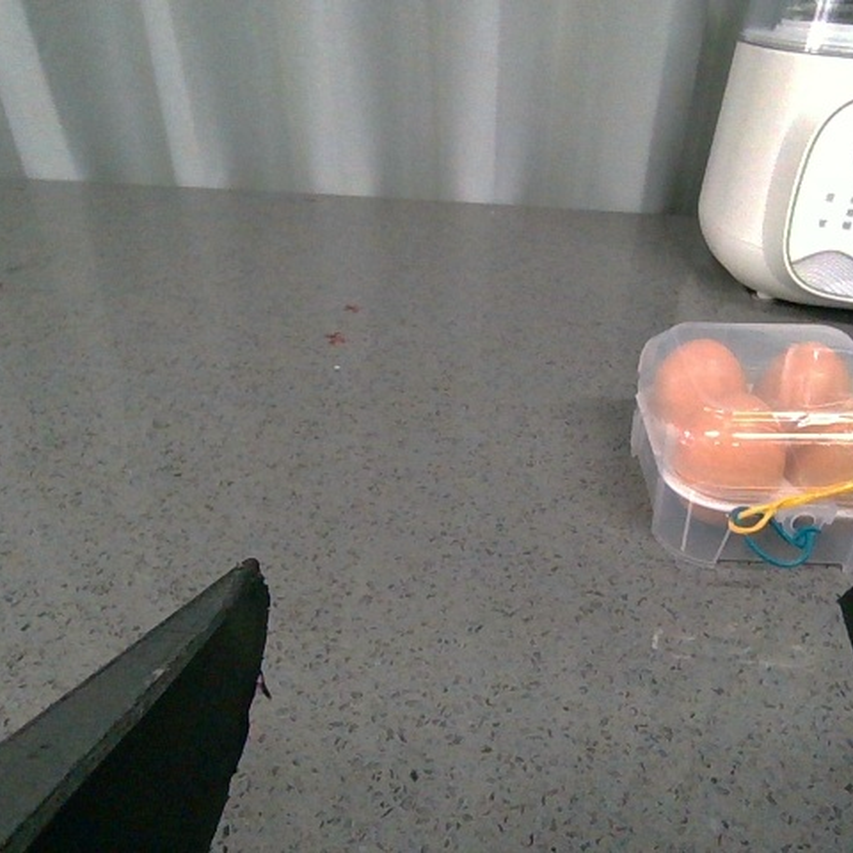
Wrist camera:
- From the tips of the fingers, how far is it to the box located at (779, 446)?
Options: 19 centimeters | 95 centimeters | 55 centimeters | 32 centimeters
- 19 centimeters
